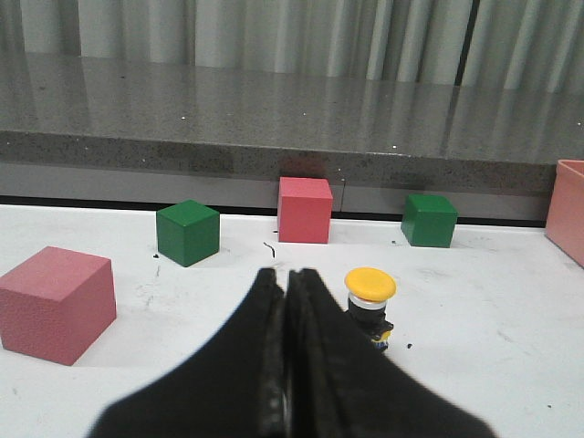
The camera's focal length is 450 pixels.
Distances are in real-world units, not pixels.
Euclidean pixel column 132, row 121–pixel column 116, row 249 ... 19.6 cm
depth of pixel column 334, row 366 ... 7.3 cm
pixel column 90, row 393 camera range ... 31.4 cm
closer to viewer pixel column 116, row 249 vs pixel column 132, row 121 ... pixel column 116, row 249
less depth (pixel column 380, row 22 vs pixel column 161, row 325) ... pixel column 161, row 325
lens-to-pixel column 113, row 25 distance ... 108.1 cm
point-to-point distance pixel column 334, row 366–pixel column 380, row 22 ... 113.8 cm
